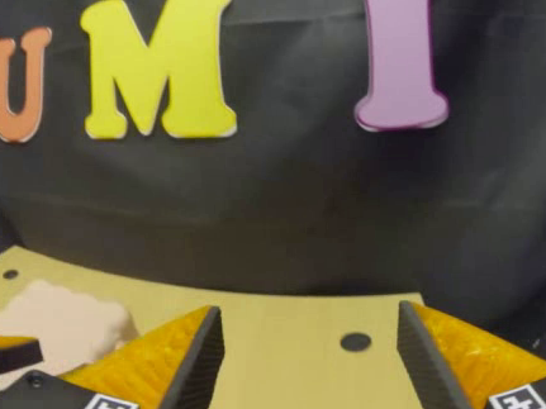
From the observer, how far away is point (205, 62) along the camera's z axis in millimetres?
690

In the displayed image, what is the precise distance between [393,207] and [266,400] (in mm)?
433

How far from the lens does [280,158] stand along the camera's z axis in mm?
721

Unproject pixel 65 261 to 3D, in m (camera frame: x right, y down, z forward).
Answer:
(-0.521, 0.172, 0.946)

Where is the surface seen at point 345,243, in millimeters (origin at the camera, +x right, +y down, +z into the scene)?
(135, 84, 772)

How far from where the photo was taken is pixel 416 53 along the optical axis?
0.604 metres

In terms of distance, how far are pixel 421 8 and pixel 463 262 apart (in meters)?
0.535

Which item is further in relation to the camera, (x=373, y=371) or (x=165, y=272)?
(x=165, y=272)

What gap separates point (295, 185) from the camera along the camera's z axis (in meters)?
0.739

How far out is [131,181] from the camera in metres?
0.814

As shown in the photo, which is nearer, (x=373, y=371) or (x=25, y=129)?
(x=373, y=371)

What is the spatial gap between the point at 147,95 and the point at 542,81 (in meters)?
0.727

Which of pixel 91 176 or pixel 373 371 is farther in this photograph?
pixel 91 176

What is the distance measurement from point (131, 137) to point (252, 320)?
46.1 cm

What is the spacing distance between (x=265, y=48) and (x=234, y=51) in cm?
5.5

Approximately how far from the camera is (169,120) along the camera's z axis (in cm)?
74.7

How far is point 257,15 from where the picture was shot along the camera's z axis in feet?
2.096

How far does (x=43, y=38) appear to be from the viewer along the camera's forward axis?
73.6cm

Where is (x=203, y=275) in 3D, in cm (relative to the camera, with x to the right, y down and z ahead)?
(-14.8, 17.1, 86.6)

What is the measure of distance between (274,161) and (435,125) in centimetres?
28.7

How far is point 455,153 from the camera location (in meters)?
0.667
